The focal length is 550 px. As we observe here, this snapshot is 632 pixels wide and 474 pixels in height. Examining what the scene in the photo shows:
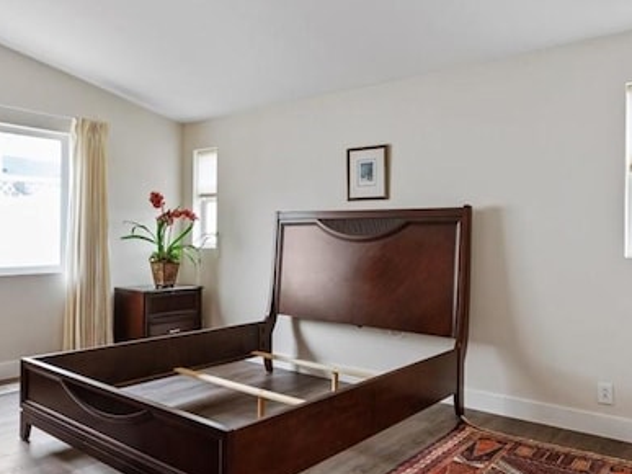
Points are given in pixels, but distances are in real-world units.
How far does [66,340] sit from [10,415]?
1173 millimetres

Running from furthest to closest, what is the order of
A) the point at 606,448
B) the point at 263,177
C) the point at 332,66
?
the point at 263,177, the point at 332,66, the point at 606,448

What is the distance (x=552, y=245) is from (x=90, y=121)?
12.0ft

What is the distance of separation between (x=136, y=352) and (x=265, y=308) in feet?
5.43

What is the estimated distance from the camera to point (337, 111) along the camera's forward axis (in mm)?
4392

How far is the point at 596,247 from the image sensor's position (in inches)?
134

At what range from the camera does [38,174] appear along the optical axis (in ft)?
14.5

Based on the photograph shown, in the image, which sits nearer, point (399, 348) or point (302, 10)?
point (302, 10)

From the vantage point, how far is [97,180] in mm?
4607

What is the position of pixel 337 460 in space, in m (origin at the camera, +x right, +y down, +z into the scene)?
(0.10, 1.16, 2.90)

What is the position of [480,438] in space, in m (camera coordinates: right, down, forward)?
(0.91, 1.14, 3.25)

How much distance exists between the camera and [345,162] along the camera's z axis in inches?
171

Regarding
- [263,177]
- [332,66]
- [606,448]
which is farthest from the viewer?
[263,177]

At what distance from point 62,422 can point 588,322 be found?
295 centimetres

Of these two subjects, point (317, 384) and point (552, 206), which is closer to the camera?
point (552, 206)

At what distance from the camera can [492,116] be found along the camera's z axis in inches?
147

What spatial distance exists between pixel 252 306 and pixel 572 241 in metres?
2.57

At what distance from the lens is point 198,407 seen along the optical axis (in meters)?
3.56

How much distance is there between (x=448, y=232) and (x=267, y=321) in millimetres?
1600

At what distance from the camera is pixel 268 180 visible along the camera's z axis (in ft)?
15.7

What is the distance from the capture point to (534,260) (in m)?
3.59

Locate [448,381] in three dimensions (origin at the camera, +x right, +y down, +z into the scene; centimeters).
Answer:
(79, 88, 349)

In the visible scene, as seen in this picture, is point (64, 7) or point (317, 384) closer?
point (64, 7)
